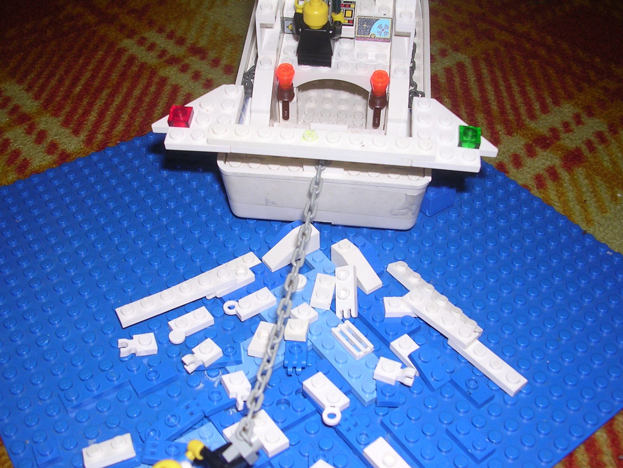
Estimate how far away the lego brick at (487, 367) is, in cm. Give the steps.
Endpoints: (449, 338), (516, 392)
Actual size: about 3.2 cm
Apparent size = sqrt((516 - 449)^2 + (392 - 338)^2) = 86 px
Focal length: about 680 px
Depth = focal length * actual size / apparent size = 680 * 3.2 / 86 = 25.3 cm
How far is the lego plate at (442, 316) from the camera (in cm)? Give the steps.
Endpoints: (411, 290), (474, 340)
Actual size: about 3.1 cm
Apparent size = sqrt((474 - 411)^2 + (340 - 290)^2) = 80 px
Depth = focal length * actual size / apparent size = 680 * 3.1 / 80 = 26.4 cm
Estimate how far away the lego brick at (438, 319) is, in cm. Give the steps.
Endpoints: (410, 290), (476, 338)
Actual size: about 3.1 cm
Apparent size = sqrt((476 - 410)^2 + (338 - 290)^2) = 82 px
Depth = focal length * actual size / apparent size = 680 * 3.1 / 82 = 25.7 cm
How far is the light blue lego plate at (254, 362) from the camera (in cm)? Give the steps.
Endpoints: (226, 366), (281, 366)
Actual size: about 2.0 cm
Apparent size = 281 - 226 = 55 px
Depth = focal length * actual size / apparent size = 680 * 2.0 / 55 = 24.7 cm
